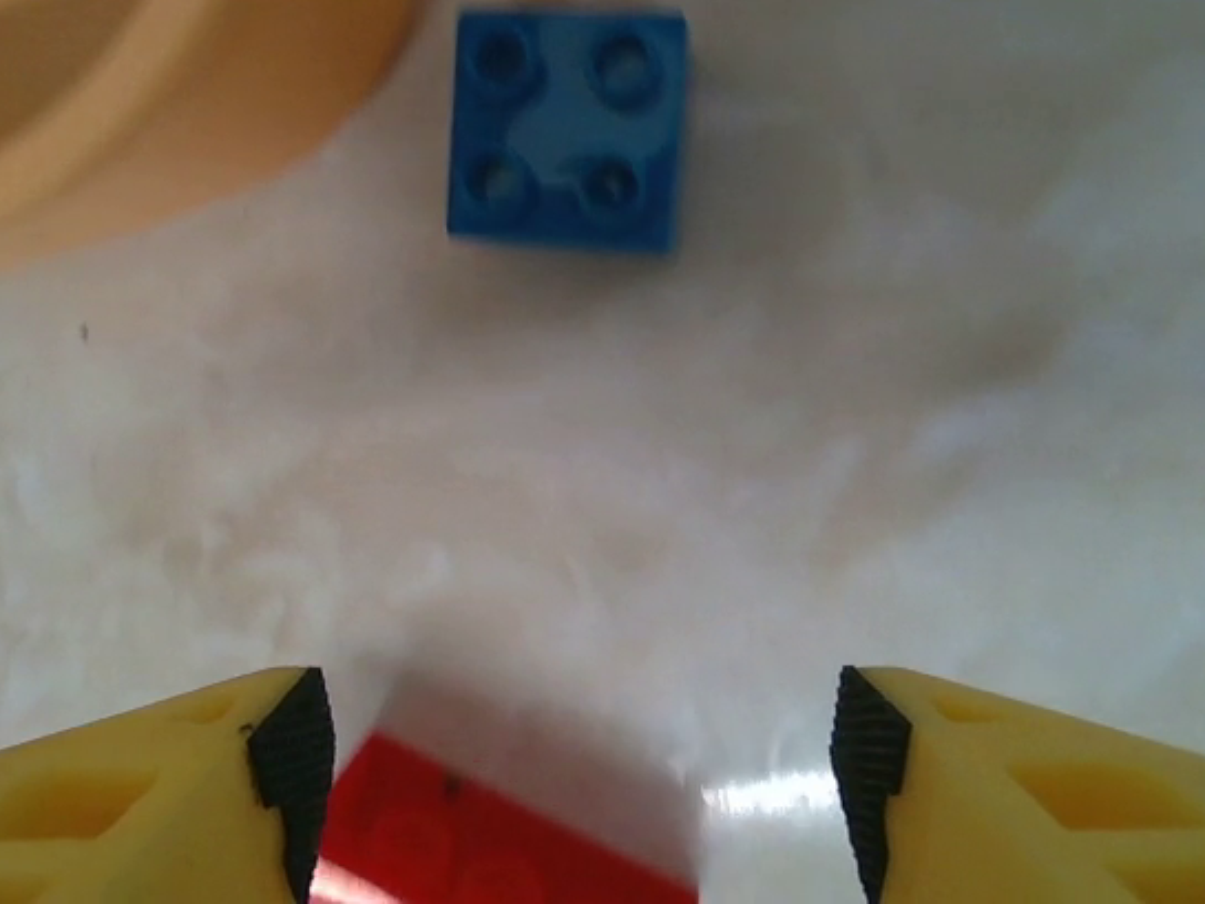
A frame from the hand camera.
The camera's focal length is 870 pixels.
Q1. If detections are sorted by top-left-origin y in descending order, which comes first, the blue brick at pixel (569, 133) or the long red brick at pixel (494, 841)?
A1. the long red brick

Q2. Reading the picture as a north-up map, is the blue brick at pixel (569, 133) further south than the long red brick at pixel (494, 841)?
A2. no

